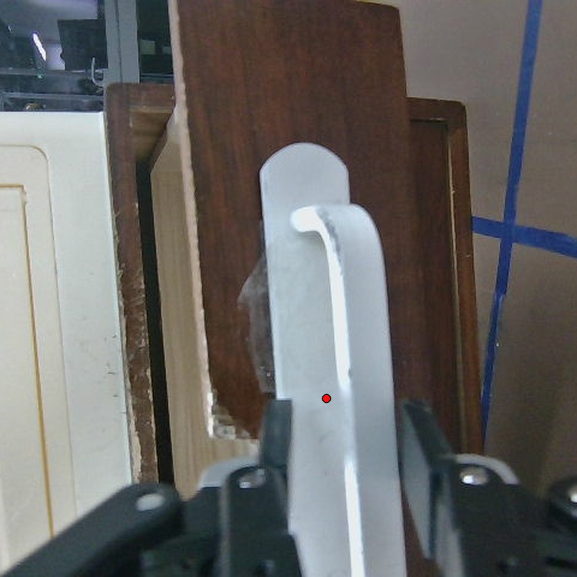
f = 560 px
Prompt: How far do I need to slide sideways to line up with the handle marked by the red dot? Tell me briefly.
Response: 0.5 centimeters left, roughly.

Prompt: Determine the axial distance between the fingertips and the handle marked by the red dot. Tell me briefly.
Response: I'd say 0.9 centimeters.

